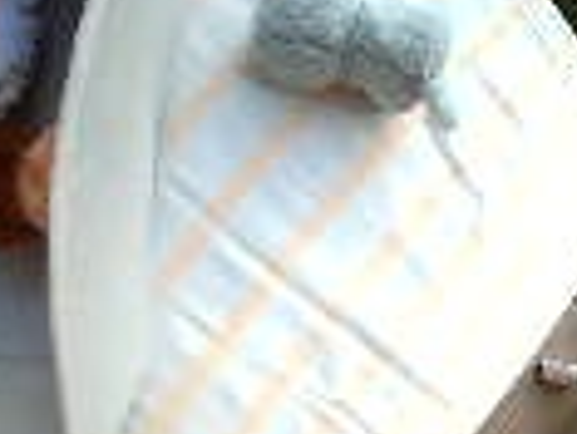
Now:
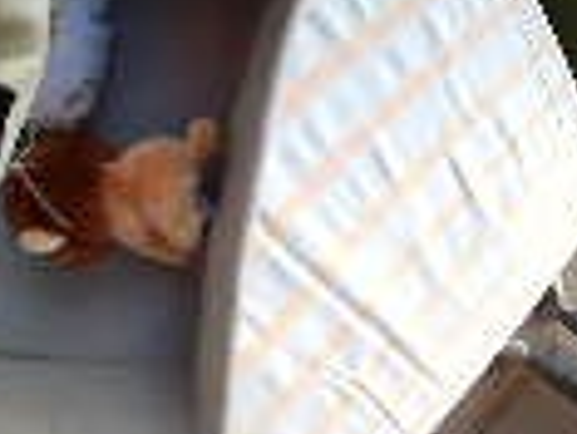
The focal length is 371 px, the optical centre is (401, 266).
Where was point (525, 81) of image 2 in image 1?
[514, 37]
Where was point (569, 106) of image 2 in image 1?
[576, 66]
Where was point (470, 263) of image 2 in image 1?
[470, 254]
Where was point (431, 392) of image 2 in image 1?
[439, 413]
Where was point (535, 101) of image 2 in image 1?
[530, 58]
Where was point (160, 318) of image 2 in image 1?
hidden
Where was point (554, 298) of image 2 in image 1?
out of view
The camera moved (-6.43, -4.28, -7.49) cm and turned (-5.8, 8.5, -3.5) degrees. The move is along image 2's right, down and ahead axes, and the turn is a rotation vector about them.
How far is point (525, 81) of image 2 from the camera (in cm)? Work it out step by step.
Same point in image 1: (514, 37)
Lens distortion: too large to triangulate
Depth by eye ≈ 39.4 cm
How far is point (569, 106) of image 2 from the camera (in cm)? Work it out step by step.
Same point in image 1: (576, 66)
Lens distortion: too large to triangulate
Depth by eye ≈ 44.2 cm
